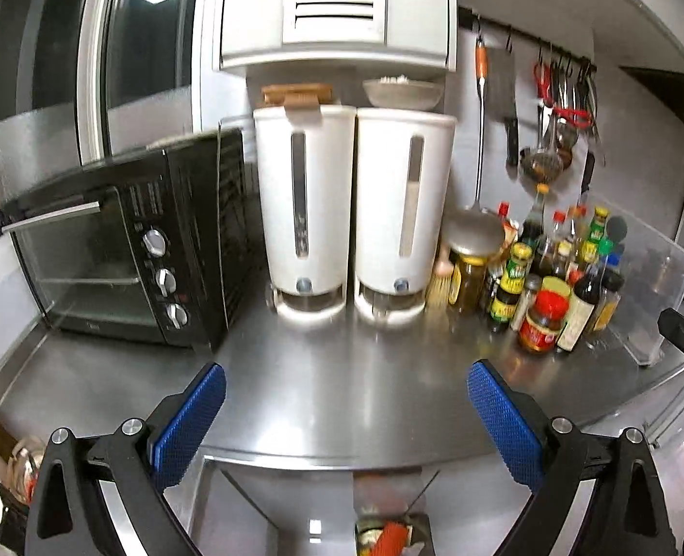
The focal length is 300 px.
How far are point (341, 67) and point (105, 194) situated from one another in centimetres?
49.9

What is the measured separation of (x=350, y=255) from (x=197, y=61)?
1.915 ft

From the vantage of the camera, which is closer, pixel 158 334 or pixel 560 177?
pixel 158 334

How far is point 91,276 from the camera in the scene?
1.362 ft

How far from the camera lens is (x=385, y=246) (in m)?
0.505

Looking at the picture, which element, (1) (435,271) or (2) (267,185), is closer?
(2) (267,185)

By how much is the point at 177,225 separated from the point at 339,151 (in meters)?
0.262

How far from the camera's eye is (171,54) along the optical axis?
0.552 m

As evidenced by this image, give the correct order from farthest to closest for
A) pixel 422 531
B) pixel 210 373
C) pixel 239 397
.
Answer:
1. pixel 422 531
2. pixel 239 397
3. pixel 210 373

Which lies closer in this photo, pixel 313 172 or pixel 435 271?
pixel 313 172

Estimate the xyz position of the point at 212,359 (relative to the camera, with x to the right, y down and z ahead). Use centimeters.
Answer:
(-23.3, 14.5, 48.5)

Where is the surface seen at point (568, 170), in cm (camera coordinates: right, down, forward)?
(59.6, -28.6, 58.1)

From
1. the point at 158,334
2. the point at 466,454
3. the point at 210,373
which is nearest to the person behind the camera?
the point at 210,373

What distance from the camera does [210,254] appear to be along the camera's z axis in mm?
458

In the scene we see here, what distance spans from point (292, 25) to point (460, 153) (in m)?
0.436

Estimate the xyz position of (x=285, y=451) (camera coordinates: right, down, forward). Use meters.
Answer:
(-0.078, 0.232, 0.347)

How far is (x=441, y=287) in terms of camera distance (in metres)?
0.613

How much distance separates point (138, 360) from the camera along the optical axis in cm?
45.8

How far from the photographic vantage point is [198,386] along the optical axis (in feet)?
0.299

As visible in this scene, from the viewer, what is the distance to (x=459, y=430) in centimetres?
37.0

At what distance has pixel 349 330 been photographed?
566 millimetres

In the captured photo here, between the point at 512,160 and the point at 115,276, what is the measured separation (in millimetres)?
843

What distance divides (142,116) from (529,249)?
3.422 feet
